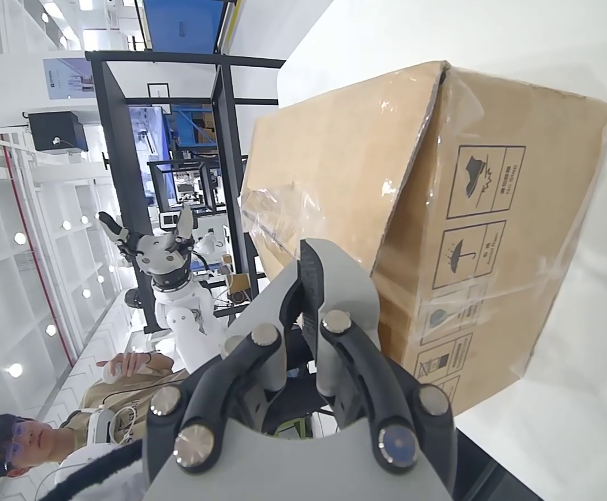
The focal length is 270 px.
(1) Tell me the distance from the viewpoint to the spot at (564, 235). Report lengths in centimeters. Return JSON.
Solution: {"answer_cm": 17.6}
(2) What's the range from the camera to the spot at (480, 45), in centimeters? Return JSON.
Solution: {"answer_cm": 22.4}
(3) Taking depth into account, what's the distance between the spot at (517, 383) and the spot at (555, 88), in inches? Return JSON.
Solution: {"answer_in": 10.3}
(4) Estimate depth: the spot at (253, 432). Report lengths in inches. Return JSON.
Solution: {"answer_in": 2.4}
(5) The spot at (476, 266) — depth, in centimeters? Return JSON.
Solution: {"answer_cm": 14.8}
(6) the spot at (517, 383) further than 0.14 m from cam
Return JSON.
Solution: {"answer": true}
